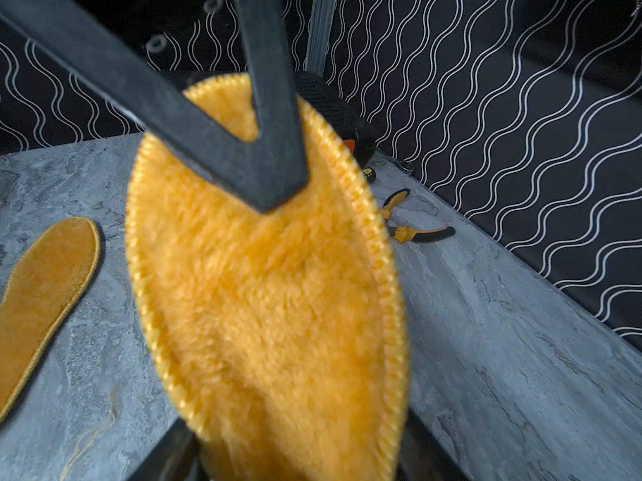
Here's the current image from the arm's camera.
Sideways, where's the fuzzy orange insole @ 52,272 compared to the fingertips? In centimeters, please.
left by 27.0 centimeters
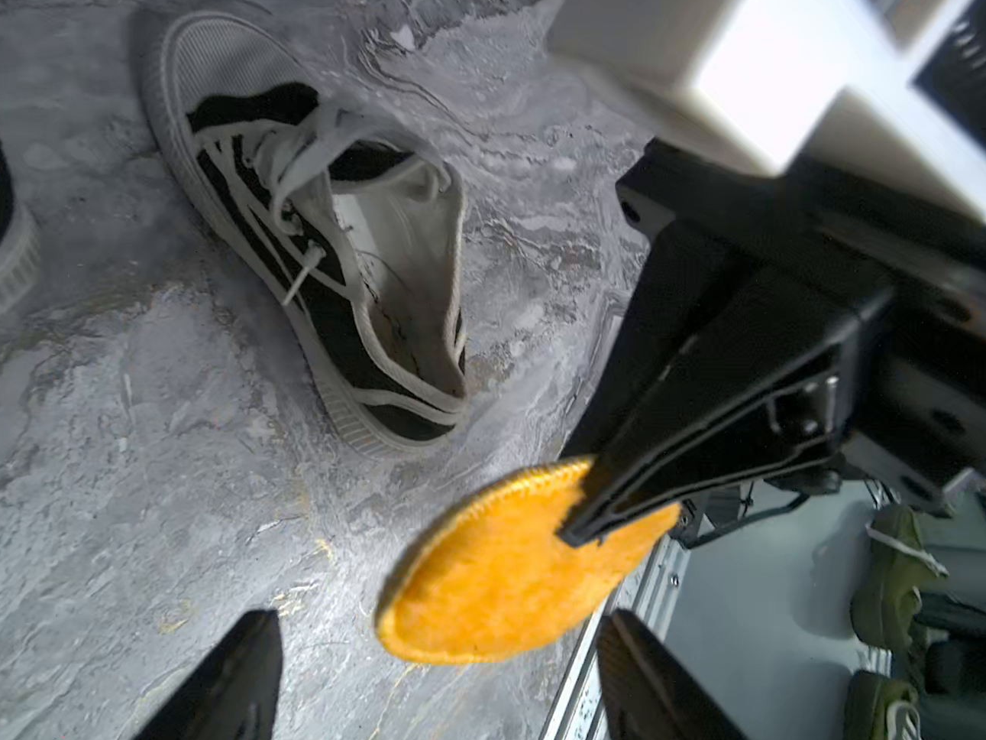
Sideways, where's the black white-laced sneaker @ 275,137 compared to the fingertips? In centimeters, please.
left by 7.5 centimeters
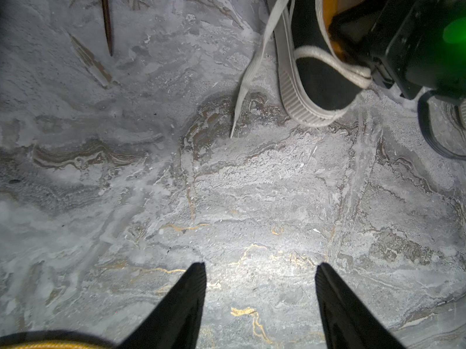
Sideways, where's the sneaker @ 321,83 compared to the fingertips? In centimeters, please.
right by 6.4 centimeters
